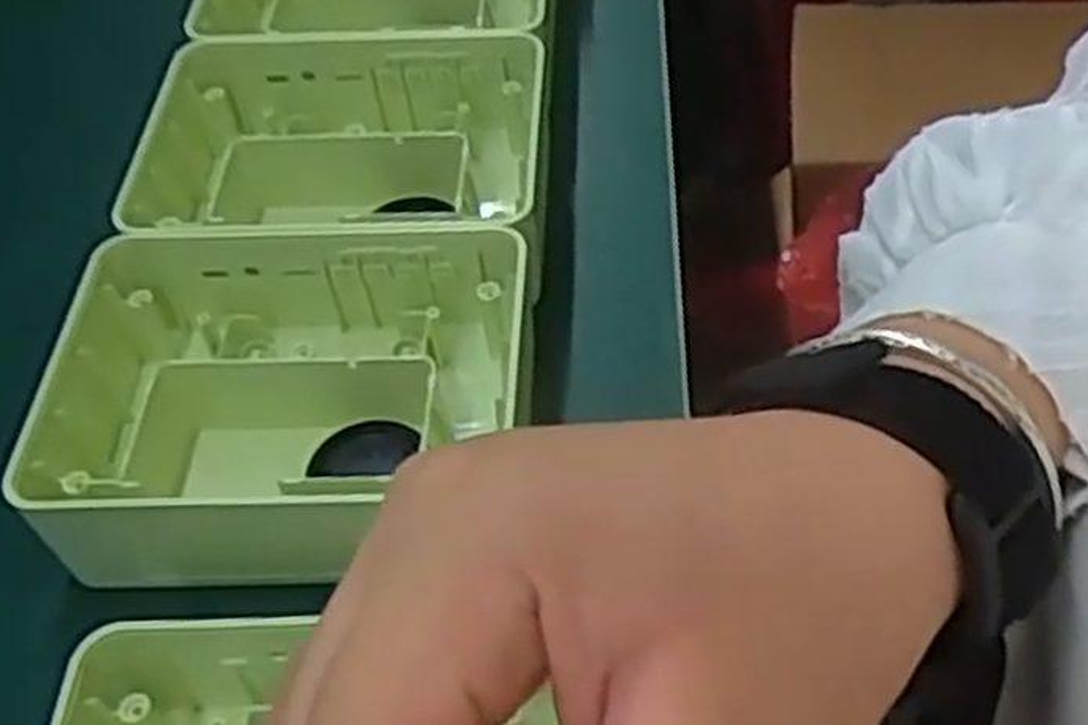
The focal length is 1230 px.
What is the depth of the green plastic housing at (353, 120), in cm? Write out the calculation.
Endpoints: (139, 137), (540, 131)
Actual size ≈ 15.0 cm
Size in the image = √((540 − 139)² + (137 − 131)²) = 401 px
Distance from the camera = focal length × actual size / size in the image = 1230 × 15.0 / 401 = 46.0 cm
